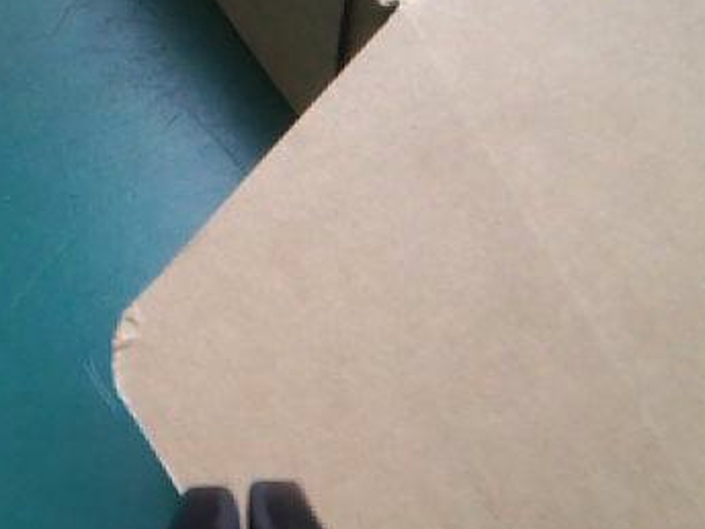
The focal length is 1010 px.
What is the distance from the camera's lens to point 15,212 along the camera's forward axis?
1.034 feet

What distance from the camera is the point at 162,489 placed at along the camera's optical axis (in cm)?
28.9

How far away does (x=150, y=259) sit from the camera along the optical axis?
313mm

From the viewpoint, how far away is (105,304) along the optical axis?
1.007ft

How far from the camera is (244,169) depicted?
32.6cm

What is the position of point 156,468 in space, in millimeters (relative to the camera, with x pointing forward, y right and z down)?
(291, -57, 60)

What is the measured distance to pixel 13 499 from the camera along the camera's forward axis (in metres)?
0.285

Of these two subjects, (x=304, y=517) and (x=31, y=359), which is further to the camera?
(x=31, y=359)

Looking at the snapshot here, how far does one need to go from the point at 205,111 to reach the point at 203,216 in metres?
0.037

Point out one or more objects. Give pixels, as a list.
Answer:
- box [568,302]

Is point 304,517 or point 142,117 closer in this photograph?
point 304,517

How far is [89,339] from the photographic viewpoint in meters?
0.303

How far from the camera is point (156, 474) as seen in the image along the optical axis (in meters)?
0.291

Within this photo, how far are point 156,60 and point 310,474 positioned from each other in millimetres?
203

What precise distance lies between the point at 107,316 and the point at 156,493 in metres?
0.056

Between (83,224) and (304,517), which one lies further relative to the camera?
(83,224)

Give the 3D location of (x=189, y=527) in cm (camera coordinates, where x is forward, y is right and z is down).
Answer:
(10.1, -1.6, 2.7)

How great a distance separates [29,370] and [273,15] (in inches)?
5.07
